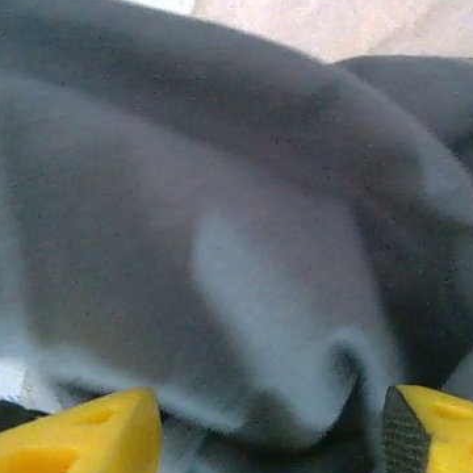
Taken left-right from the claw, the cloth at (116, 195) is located 1.2 in left.
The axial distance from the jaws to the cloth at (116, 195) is 0.9 in.
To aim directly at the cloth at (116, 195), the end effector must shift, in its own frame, up.
